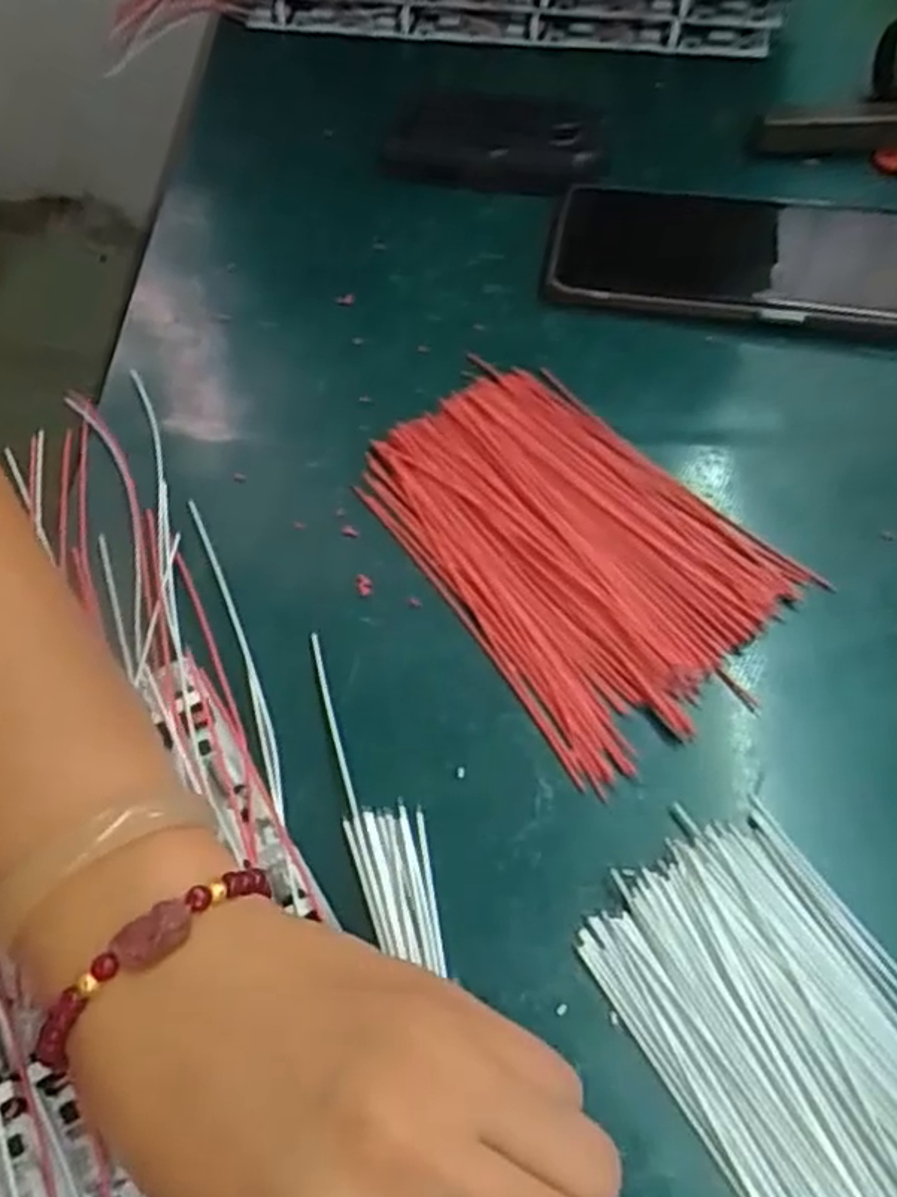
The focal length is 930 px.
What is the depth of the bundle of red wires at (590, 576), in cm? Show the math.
Opposite edges: (482, 361), (737, 691)
Physical size ≈ 15.1 cm
Apparent size = √((737 − 482)² + (691 − 361)²) = 417 px
Distance from the camera = focal length × physical size / apparent size = 930 × 15.1 / 417 = 33.7 cm
